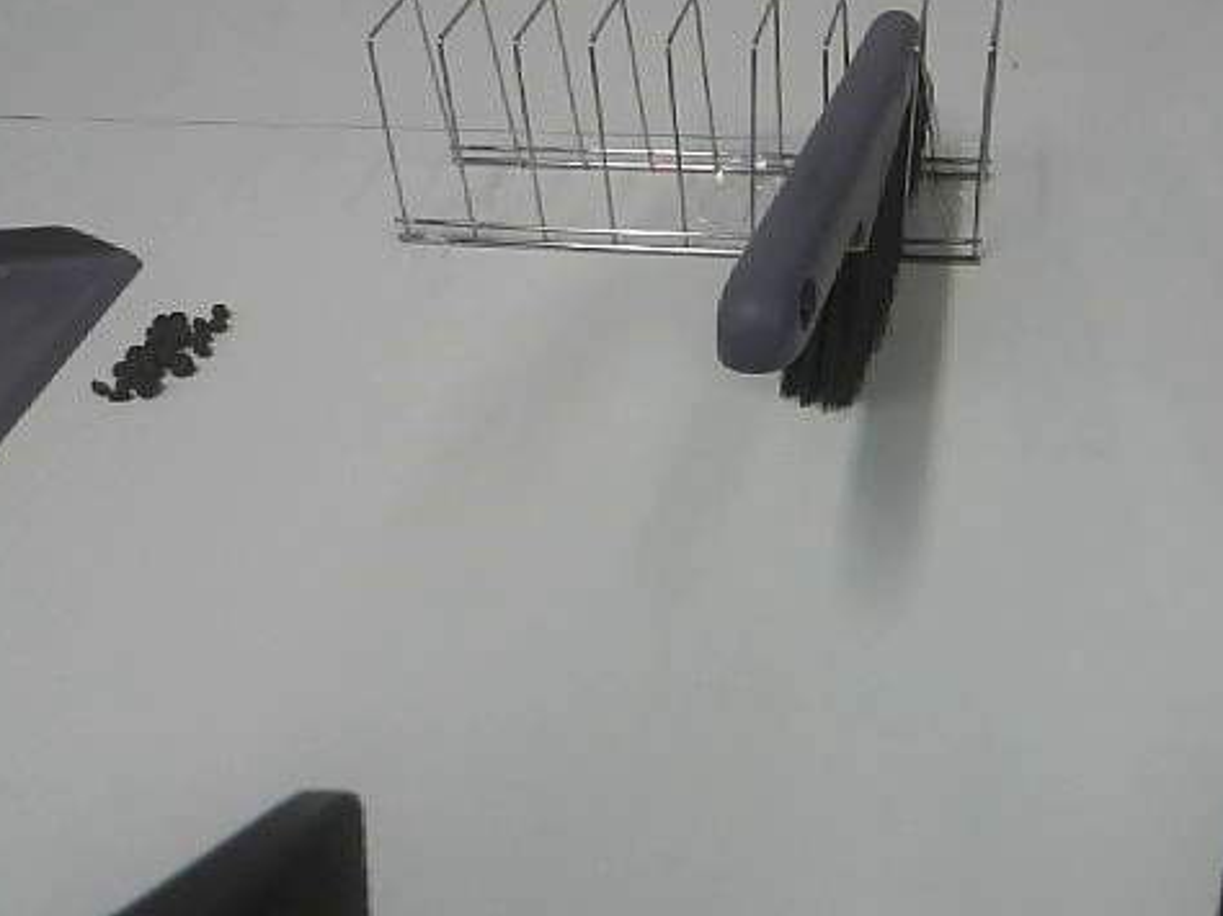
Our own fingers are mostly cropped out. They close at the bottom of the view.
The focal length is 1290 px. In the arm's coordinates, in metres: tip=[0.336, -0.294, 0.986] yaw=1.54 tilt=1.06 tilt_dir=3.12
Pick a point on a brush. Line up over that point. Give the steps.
Brush: at (834, 187)
Going straight down, the gripper lands: below the image
Offset right in the image ≈ 0.020 m
Offset up in the image ≈ 0.337 m
Image right, in the arm's axes = (cos(yaw), sin(yaw)) = (cos(1.54), sin(1.54)) = (0.031, 1.000)
Image up, in the arm's axes = (-sin(yaw), cos(yaw)) = (-1.000, 0.031)
Move = offset right × image right + offset up × image up = 0.020 × (0.031, 1.000) + 0.337 × (-1.000, 0.031) = (-0.336, 0.030) m
New position = tip + move = (0.336, -0.294) + (-0.336, 0.030) = (0.000, -0.264) m
Length of the move = √((-0.336)² + 0.030²) = 0.337 m
Already lined up (within 0.02 m)? 0.337 ≥ 0.02, so no
